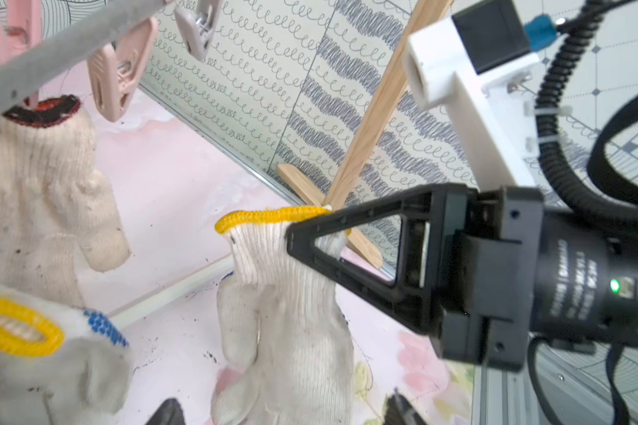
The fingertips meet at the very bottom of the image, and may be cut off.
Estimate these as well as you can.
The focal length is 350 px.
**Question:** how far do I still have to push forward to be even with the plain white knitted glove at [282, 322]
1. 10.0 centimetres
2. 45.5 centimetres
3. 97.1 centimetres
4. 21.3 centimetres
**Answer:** 1

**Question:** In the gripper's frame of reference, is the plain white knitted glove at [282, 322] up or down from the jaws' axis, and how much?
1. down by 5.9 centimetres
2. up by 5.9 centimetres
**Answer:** 1

